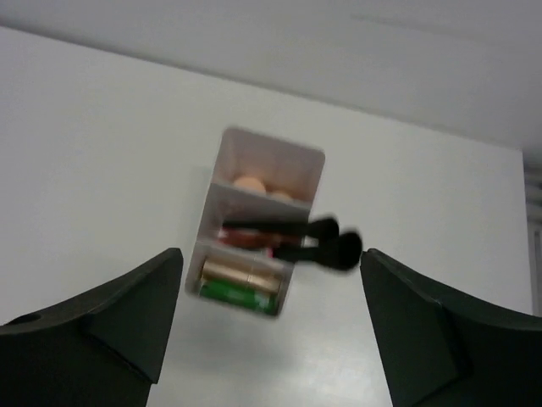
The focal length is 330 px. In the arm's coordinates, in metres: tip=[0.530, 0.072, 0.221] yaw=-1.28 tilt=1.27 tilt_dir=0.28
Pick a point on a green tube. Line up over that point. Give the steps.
Green tube: at (221, 290)
Spot straight below the gripper: (261, 307)
Gap right in the image ≈ -0.038 m
Gap up in the image ≈ 0.015 m
Image right, in the arm's axes = (cos(yaw), sin(yaw)) = (cos(-1.28), sin(-1.28)) = (0.287, -0.958)
Image up, in the arm's axes = (-sin(yaw), cos(yaw)) = (0.958, 0.287)
Move = gap right · image right + gap up · image up = -0.038 · (0.287, -0.958) + 0.015 · (0.958, 0.287) = (0.003, 0.041) m
New position = tip + move = (0.530, 0.072) + (0.003, 0.041) = (0.533, 0.113) m
Length of the move = √(0.003² + 0.041²) = 0.041 m
Lined up already (within 0.02 m)? 0.041 ≥ 0.02, so no
